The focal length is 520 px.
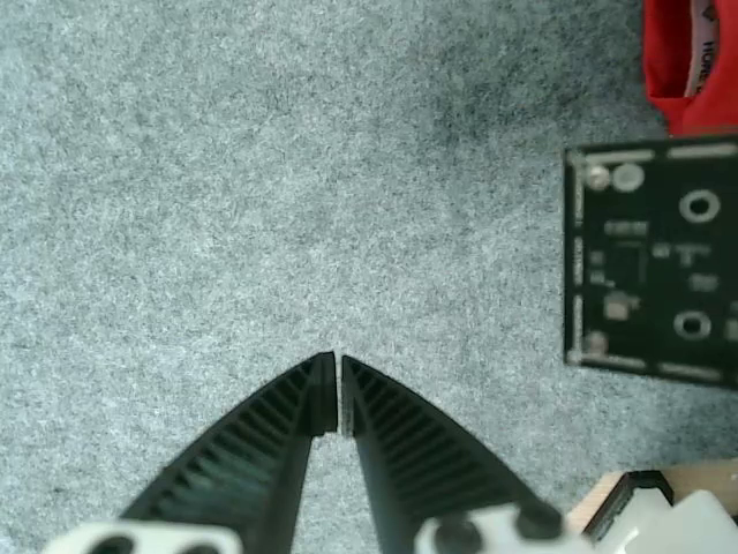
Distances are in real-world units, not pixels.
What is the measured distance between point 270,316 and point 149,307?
0.056 meters

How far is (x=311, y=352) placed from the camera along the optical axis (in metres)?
0.229

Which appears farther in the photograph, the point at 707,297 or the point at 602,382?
the point at 602,382

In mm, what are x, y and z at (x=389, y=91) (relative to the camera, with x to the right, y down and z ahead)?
(8, -70, 195)

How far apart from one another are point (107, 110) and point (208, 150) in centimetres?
4.5

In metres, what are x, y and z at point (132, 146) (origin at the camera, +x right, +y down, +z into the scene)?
(-0.097, -0.055, 0.216)

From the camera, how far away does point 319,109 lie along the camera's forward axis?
0.201 m

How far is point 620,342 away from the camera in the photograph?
8.5cm

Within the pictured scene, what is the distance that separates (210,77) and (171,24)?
0.024 meters

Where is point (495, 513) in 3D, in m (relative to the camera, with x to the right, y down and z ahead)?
(0.020, 0.036, 0.080)

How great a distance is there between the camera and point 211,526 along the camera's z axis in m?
0.078

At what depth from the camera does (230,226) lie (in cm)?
21.9

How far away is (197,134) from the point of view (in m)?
0.211

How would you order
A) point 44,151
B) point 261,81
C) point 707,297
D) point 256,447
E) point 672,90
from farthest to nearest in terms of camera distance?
point 44,151 → point 261,81 → point 672,90 → point 256,447 → point 707,297

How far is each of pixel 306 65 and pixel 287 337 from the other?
112 millimetres

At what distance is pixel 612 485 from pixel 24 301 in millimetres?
276

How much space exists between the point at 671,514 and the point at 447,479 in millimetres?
167

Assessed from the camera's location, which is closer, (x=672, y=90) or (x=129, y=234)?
(x=672, y=90)

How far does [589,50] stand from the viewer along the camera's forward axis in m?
0.182

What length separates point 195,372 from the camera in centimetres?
24.1

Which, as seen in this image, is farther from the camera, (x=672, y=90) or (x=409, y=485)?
(x=672, y=90)

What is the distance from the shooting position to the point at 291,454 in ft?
0.325

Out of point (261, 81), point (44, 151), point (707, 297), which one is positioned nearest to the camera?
point (707, 297)
